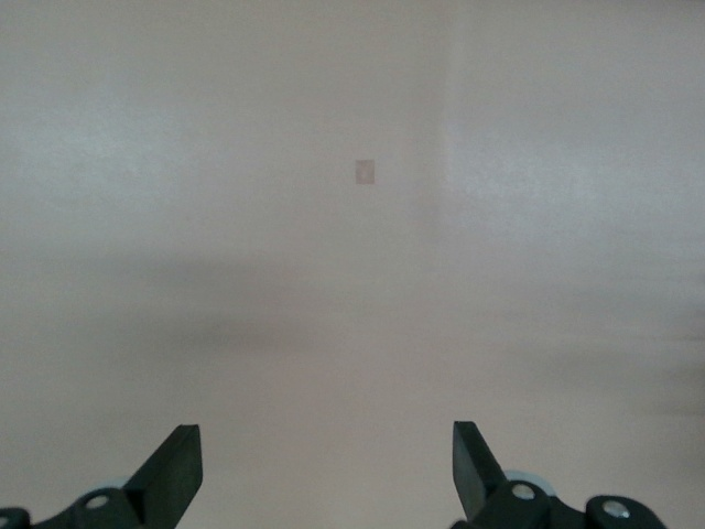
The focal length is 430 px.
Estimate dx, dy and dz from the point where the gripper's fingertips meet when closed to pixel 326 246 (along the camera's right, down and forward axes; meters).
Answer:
(-0.027, -0.092, 0.382)

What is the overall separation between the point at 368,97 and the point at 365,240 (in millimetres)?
176

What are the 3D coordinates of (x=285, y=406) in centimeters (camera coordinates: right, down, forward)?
(-9.4, 18.4, 57.4)

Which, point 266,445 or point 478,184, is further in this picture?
point 266,445

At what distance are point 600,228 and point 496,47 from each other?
259mm

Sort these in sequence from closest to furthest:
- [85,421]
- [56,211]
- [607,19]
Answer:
[607,19] < [56,211] < [85,421]

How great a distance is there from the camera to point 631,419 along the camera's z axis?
1.866 ft

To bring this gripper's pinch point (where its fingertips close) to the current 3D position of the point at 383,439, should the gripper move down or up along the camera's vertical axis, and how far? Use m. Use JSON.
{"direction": "down", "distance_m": 0.168}

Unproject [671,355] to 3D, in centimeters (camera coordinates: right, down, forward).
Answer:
(41.5, 11.3, 55.7)

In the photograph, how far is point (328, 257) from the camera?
21.57 inches

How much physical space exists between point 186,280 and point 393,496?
40.7cm

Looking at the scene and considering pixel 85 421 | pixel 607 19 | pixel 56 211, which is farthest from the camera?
pixel 85 421

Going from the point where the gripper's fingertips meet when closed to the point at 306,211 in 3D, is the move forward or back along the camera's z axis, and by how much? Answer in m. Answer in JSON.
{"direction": "forward", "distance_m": 0.377}

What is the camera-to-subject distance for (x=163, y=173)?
0.54 m

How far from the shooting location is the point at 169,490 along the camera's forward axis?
12.5 cm

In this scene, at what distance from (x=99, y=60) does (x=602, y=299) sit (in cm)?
70.1

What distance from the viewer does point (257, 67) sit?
1.705 ft

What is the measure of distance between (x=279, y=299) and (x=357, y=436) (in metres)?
0.22

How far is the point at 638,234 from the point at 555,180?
0.13 m

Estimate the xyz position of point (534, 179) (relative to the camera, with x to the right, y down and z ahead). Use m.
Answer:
(0.224, -0.113, 0.531)

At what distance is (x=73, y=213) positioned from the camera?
54.5cm

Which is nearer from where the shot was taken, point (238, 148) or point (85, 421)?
point (238, 148)

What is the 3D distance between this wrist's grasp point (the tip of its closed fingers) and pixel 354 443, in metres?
0.45

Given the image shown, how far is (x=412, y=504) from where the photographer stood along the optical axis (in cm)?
58.9

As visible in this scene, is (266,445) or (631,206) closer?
(631,206)

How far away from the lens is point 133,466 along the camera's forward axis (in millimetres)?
589

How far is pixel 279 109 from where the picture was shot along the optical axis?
1.724 ft
